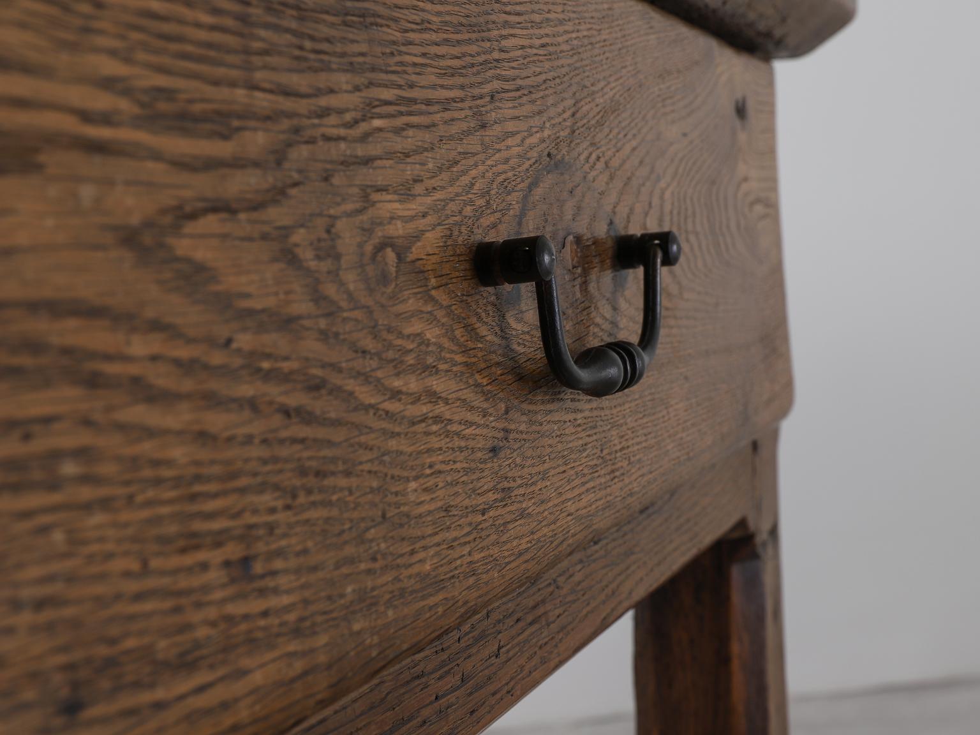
| the dark metal hardware camera depth (centimetres) | 59.2 |
| lens-to-spot at column 289, row 64 distance (centimetres) | 47.9 |
| camera-to-spot at column 203, row 106 distance (centimetres) | 45.3 |
| the spot at column 549, row 589 depth from viewpoint (centimetres) | 64.9 |
| true distance the dark metal hardware at column 605, row 356 to the spot at column 487, row 401 (centimetres) | 5.9 |
